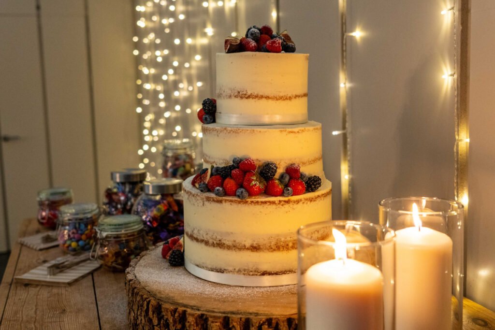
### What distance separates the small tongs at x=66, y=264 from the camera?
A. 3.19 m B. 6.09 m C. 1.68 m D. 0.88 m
C

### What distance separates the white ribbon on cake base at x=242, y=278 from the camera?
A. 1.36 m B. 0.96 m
A

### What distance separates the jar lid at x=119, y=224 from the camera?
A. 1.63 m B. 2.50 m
A

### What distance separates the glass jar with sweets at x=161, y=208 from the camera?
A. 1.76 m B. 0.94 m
A

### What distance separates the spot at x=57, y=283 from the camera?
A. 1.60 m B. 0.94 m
A

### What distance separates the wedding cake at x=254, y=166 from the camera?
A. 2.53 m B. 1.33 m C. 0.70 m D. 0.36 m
B

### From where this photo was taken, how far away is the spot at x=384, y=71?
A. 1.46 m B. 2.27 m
A

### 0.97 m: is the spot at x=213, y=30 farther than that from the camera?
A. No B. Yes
B

